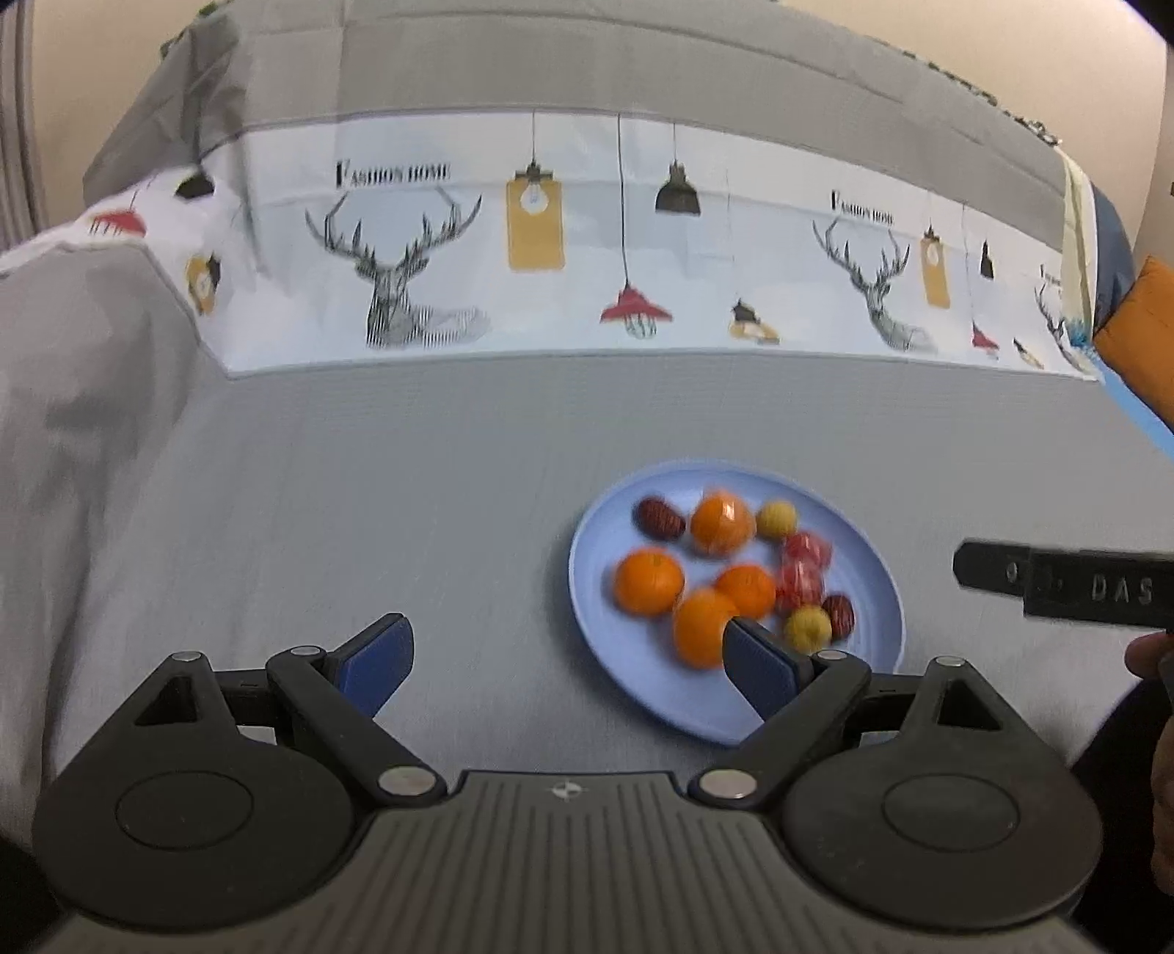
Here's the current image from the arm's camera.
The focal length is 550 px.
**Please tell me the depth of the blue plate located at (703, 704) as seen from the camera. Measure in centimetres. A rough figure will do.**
25 cm

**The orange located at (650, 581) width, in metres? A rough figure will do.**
0.04 m

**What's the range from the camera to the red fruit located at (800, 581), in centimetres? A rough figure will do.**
29 cm

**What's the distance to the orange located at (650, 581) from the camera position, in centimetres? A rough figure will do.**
28 cm

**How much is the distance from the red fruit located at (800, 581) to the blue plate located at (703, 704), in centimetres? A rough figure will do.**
9 cm

